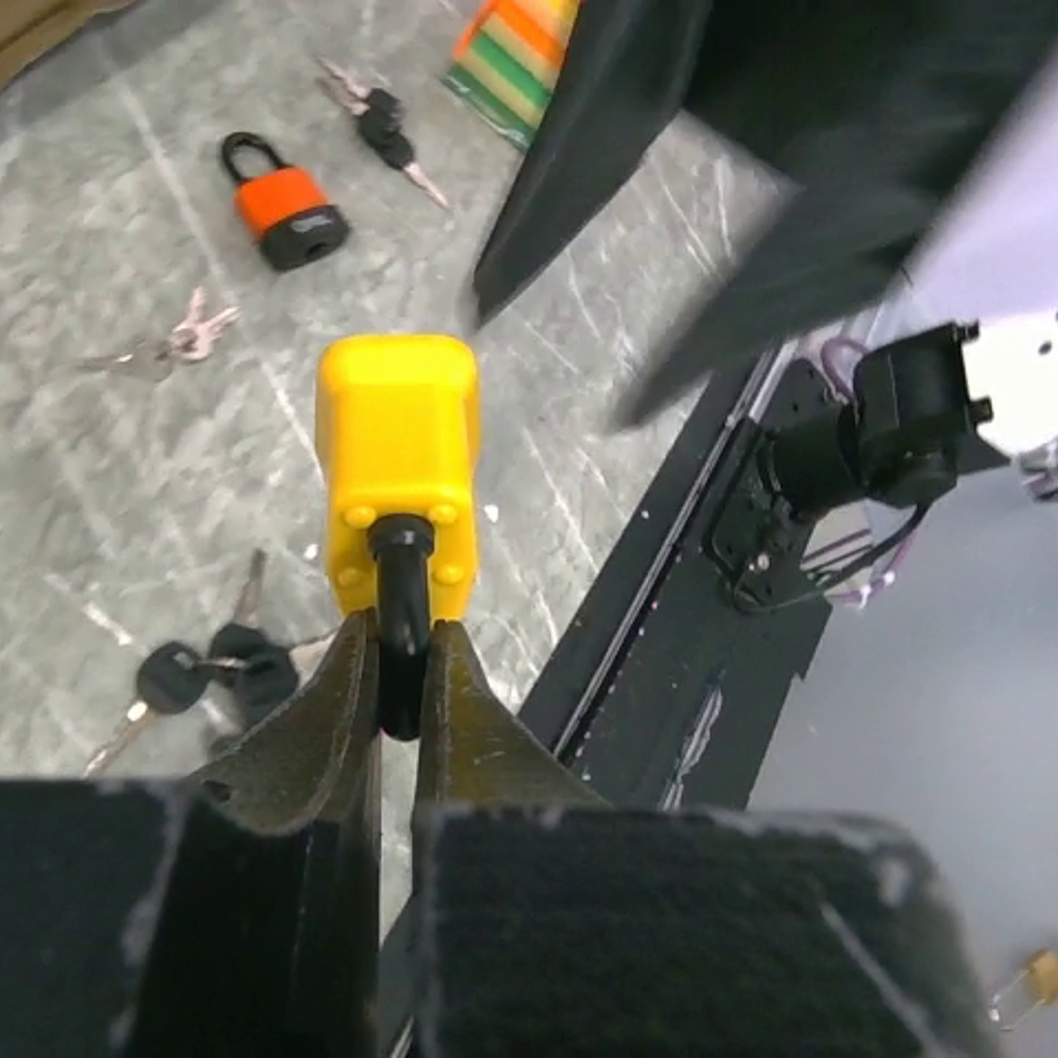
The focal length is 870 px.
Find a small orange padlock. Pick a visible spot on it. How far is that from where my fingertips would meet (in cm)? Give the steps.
Where the fingertips would meet: at (416, 637), depth ≈ 14.9 cm
Small orange padlock: at (294, 225), depth ≈ 41.6 cm
Ahead = object depth - fingertip depth = 41.6 - 14.9 = 26.7 cm
Right of the fingertips ≈ -7.0 cm
Down from the fingertips ≈ -16.7 cm
Distance = √(ahead² + right² + down²) = √(26.7² + (-7.0)² + (-16.7)²) = 32.3 cm
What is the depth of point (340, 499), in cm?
13.3
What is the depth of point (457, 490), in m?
0.13
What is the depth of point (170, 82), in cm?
42.7
